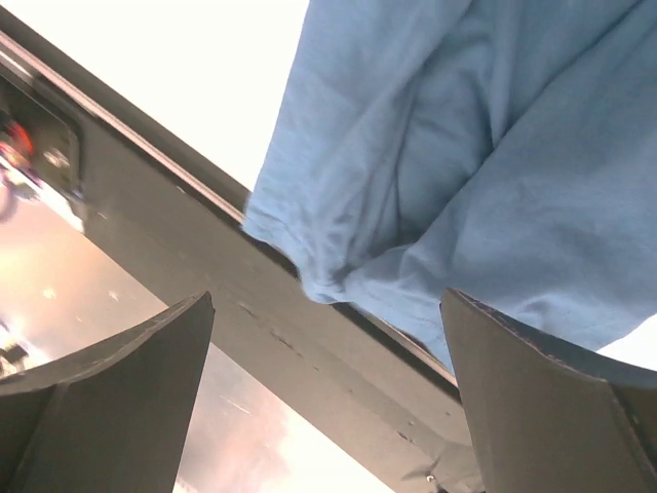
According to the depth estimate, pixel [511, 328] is 10 cm from the camera.
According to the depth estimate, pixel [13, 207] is 43 cm from the camera.
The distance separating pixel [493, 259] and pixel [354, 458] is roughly 24 cm.
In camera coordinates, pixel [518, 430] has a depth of 9 cm.
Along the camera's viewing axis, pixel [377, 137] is 19 cm out.
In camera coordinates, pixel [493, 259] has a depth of 19 cm.
